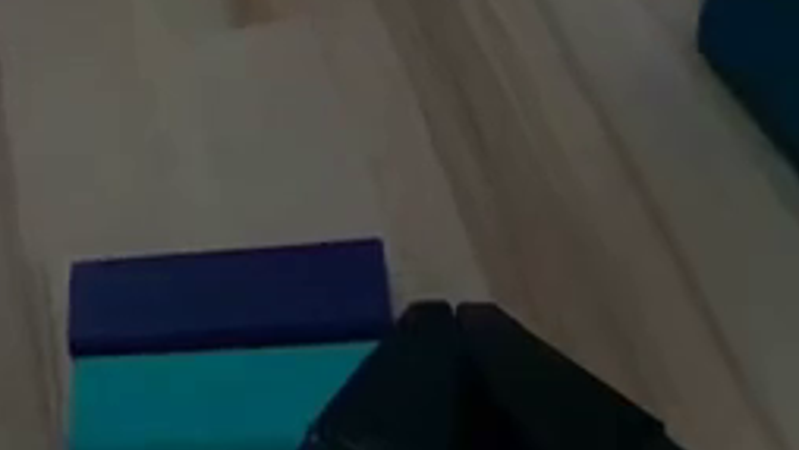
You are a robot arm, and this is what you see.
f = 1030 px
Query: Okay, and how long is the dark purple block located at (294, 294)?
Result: 7.5 centimeters.
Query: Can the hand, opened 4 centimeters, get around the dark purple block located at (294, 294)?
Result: Yep.
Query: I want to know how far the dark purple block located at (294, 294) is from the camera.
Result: 24.6 centimeters.
